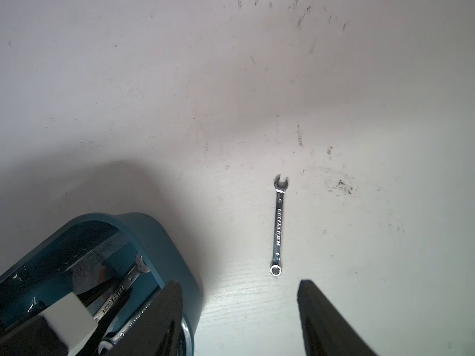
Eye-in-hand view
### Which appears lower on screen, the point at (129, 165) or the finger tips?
the finger tips

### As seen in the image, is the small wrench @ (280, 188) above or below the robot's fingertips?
above

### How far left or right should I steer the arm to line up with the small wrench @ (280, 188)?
right 4.3 cm

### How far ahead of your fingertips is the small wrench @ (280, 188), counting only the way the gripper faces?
12.4 cm

